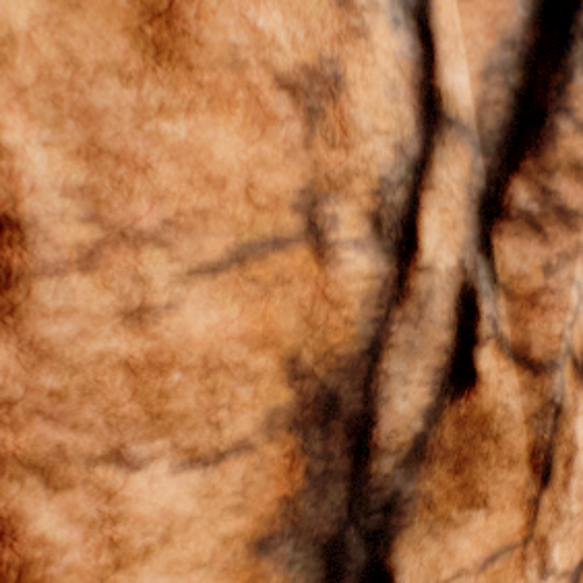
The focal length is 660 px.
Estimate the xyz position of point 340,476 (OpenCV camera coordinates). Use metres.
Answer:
(0.26, 0.97, 3.32)

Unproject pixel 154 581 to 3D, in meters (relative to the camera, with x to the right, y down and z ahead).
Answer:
(-0.62, 1.33, 2.90)

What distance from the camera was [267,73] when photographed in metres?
3.03

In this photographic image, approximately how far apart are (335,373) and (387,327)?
0.37m

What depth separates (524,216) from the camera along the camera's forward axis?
3.97m

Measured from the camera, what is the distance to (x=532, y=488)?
398cm

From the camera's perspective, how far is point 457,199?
12.2ft

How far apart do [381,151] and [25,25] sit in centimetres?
159

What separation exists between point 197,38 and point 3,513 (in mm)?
2042

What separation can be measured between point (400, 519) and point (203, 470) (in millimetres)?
1224

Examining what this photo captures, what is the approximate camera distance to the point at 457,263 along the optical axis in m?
3.68

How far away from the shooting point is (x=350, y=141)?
128 inches

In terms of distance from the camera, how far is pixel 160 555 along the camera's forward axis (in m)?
2.91

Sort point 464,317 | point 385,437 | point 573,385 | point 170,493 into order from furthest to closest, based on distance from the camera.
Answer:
point 573,385 > point 464,317 > point 385,437 > point 170,493

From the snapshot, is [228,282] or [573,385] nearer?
[228,282]

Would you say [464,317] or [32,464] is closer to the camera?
[32,464]

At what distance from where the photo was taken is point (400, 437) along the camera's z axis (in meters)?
3.47

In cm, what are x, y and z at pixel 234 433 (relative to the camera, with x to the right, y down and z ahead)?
(-26, 67, 304)

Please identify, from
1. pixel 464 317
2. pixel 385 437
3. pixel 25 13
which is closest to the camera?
pixel 25 13

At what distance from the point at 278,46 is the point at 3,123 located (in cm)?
116

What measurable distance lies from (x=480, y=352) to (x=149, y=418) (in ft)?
6.33

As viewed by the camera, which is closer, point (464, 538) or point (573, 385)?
point (464, 538)

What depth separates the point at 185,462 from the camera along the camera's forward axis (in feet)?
9.65
